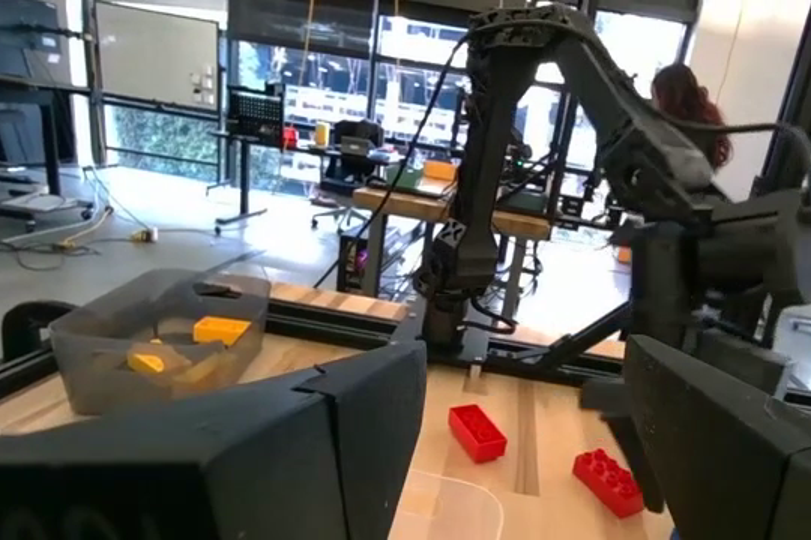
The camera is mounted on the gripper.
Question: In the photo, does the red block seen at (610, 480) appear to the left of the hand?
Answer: no

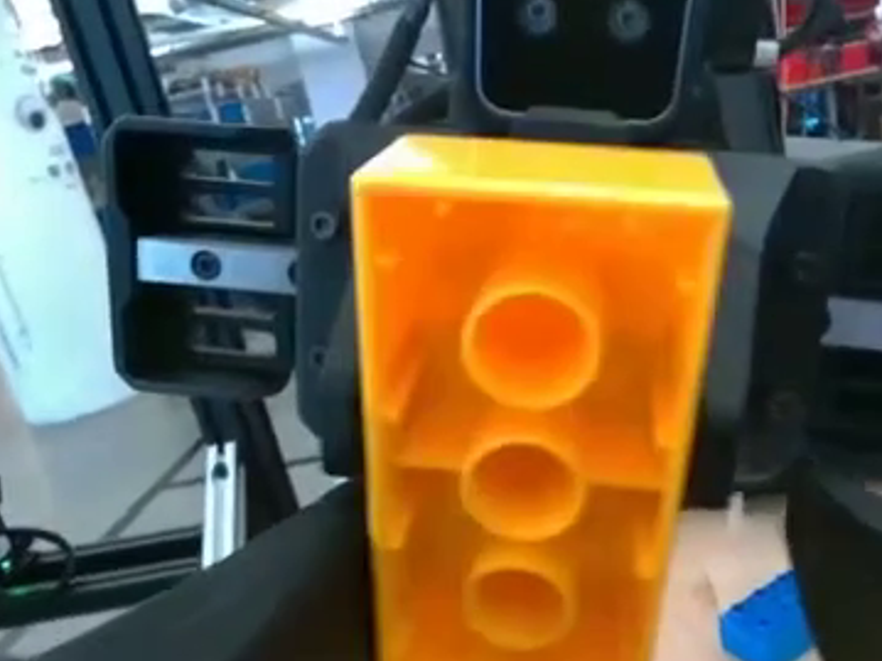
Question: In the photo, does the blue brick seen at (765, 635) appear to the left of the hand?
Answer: no

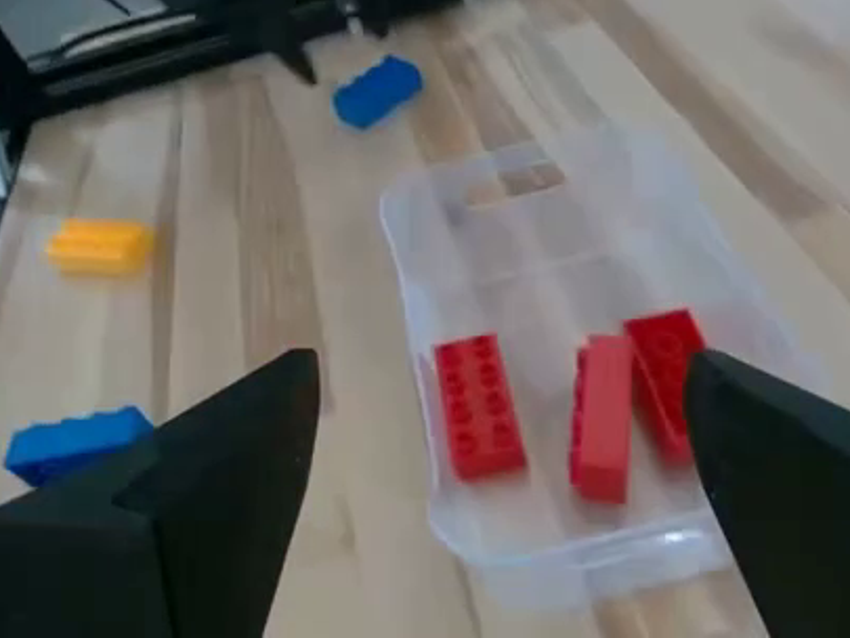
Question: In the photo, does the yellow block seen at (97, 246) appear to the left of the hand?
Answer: yes

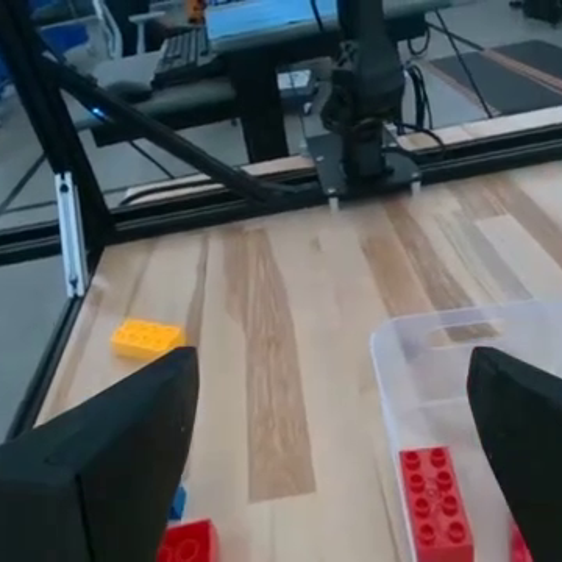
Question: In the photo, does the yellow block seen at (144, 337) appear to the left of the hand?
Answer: yes

